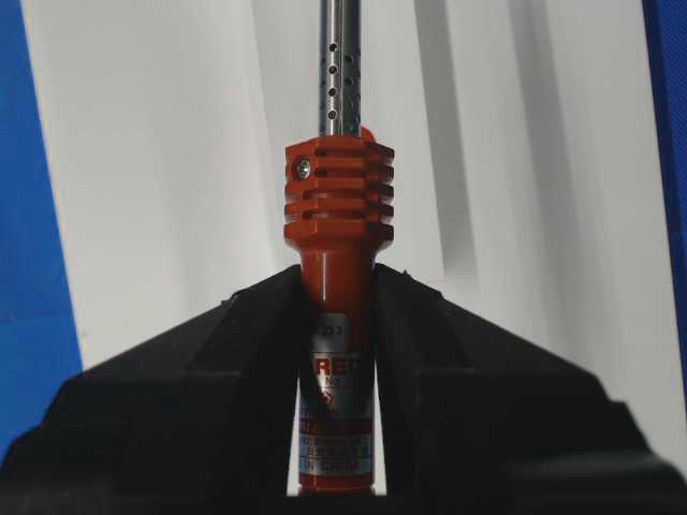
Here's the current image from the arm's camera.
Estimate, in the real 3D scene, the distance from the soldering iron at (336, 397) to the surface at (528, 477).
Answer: approx. 8.1 cm
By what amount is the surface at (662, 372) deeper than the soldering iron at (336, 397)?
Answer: approx. 11.3 cm
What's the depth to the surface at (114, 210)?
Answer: approx. 25.7 cm
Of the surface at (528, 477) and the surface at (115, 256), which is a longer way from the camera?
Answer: the surface at (115, 256)
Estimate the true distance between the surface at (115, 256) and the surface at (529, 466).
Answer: approx. 21.8 cm
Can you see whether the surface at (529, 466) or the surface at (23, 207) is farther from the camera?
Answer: the surface at (23, 207)
